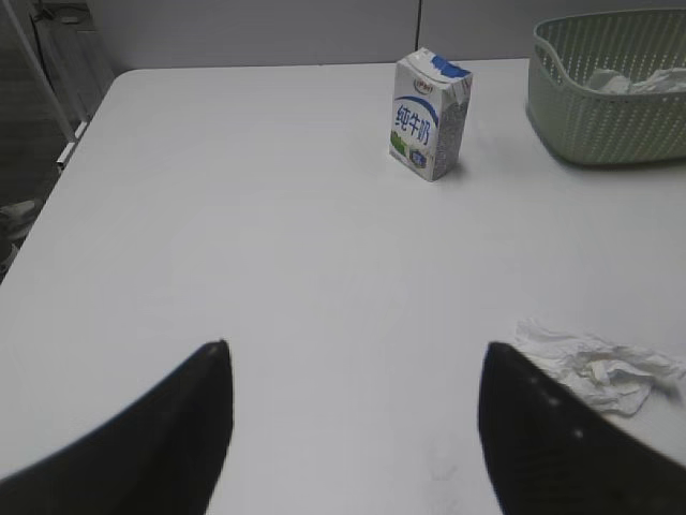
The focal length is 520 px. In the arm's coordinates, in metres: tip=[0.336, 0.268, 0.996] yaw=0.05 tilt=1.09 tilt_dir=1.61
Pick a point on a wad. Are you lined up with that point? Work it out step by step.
Wad: at (595, 361)
Where the gripper would land if it went straight down: below the picture
Offset right in the picture: about 0.175 m
Offset up in the picture: about 0.128 m
Picture right, in the arm's axes = (cos(yaw), sin(yaw)) = (cos(0.05), sin(0.05)) = (0.999, 0.050)
Picture up, in the arm's axes = (-sin(yaw), cos(yaw)) = (-0.050, 0.999)
Move = offset right * picture right + offset up * picture up = 0.175 * (0.999, 0.050) + 0.128 * (-0.050, 0.999) = (0.168, 0.137) m
Goal = tip + move = (0.336, 0.268) + (0.168, 0.137) = (0.504, 0.405) m
Length of the move = sqrt(0.168^2 + 0.137^2) = 0.217 m
Lined up (within 0.02 m)? 0.217 >= 0.02, so no
